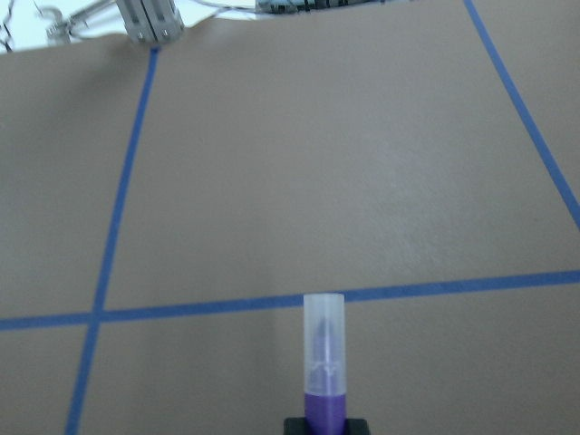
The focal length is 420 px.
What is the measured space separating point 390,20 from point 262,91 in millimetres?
171

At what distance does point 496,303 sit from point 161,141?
0.31m

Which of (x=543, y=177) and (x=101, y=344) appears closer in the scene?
(x=101, y=344)

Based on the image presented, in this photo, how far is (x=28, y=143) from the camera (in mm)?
413

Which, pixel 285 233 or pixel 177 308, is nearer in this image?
pixel 177 308

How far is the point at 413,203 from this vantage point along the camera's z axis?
0.34 m

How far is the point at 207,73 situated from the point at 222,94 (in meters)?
0.04

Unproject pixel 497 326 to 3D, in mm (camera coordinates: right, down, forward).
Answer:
(139, 75, 281)

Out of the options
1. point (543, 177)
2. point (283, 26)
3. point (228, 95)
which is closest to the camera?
point (543, 177)

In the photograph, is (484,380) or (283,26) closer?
(484,380)

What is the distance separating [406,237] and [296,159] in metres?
0.12

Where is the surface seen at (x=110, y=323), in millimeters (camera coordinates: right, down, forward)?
(-133, 79, 310)

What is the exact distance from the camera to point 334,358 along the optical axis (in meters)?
0.15

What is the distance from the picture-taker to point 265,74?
0.43 m

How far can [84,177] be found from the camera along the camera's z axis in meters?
0.38

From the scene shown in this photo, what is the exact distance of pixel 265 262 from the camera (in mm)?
320

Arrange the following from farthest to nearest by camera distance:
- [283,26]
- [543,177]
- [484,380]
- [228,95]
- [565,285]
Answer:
[283,26] > [228,95] > [543,177] > [565,285] > [484,380]

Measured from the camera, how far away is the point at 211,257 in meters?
0.33

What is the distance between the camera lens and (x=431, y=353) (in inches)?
10.83

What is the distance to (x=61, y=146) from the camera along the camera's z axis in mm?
407

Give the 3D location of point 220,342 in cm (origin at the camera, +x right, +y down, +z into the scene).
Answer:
(-4.8, 8.8, 29.1)

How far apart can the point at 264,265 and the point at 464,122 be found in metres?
0.22

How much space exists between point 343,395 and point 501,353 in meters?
0.17
